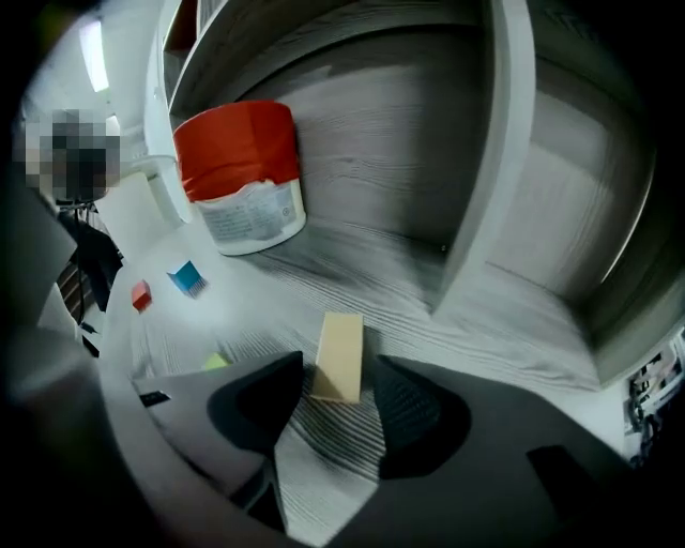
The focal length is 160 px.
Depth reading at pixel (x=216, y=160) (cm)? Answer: 13.2
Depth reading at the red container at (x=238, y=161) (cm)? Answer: 14.3
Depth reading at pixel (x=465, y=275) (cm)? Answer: 9.5
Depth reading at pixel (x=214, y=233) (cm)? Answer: 19.9
